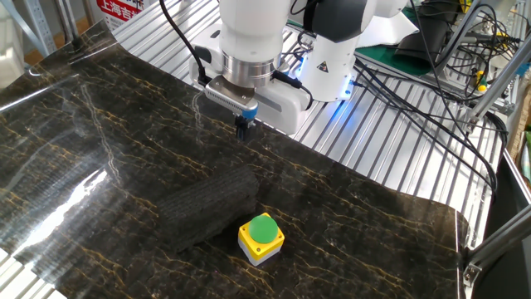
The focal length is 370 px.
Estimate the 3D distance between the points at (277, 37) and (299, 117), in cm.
12.9
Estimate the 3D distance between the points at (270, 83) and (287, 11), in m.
0.118
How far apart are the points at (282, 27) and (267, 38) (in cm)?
2.3
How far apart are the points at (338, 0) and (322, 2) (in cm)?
2.0
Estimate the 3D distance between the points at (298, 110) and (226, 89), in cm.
12.2
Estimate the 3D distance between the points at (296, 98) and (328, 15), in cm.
12.1
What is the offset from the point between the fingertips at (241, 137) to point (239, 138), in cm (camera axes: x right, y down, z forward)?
-0.4, 0.2, -1.0
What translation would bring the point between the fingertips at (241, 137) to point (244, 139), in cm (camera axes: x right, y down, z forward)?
0.5, 0.5, -1.2
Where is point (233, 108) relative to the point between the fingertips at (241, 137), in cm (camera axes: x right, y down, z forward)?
-1.0, -4.6, -6.4
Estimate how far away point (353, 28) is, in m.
0.480
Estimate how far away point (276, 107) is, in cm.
55.5
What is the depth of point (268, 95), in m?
0.543
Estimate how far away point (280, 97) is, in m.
0.535
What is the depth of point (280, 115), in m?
0.560
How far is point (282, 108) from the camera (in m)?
0.545
